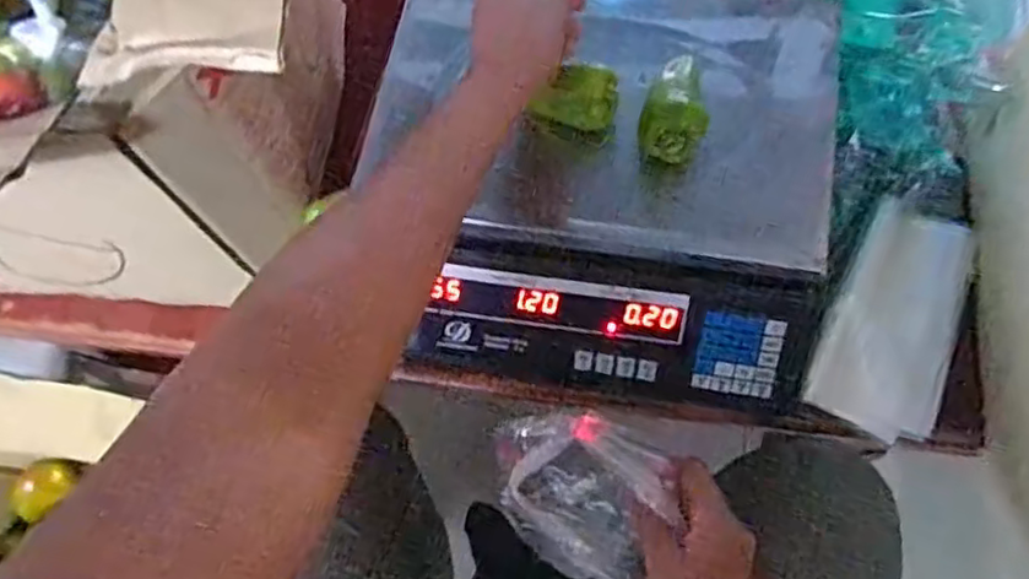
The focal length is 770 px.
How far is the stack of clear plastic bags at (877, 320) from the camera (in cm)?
59.2
